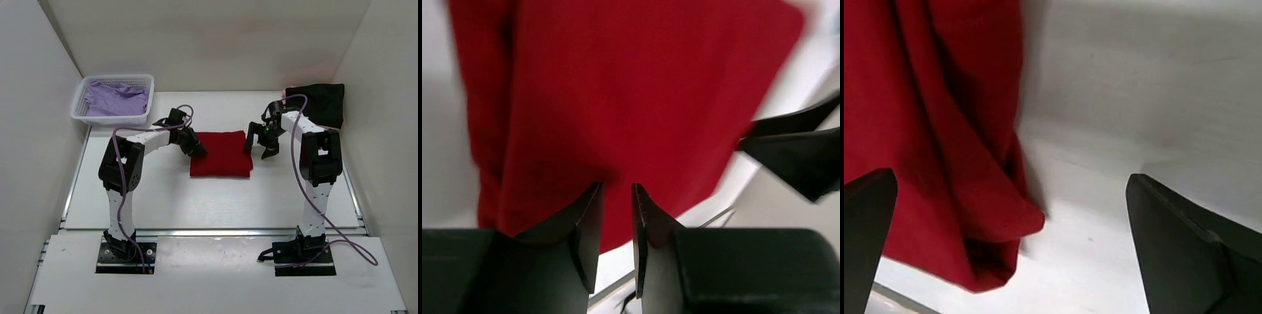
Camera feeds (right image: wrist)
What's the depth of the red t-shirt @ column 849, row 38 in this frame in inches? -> From the viewpoint of this photo, the red t-shirt @ column 849, row 38 is 5.3 in away.
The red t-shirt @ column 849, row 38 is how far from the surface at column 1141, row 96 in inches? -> The direct distance between the surface at column 1141, row 96 and the red t-shirt @ column 849, row 38 works out to 4.0 in.
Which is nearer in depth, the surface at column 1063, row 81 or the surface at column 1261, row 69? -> Looking at the surface at column 1063, row 81 and the surface at column 1261, row 69, the camera sits closer to the surface at column 1261, row 69.
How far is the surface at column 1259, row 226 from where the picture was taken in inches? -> The distance from the camera to the surface at column 1259, row 226 is 6.0 in.
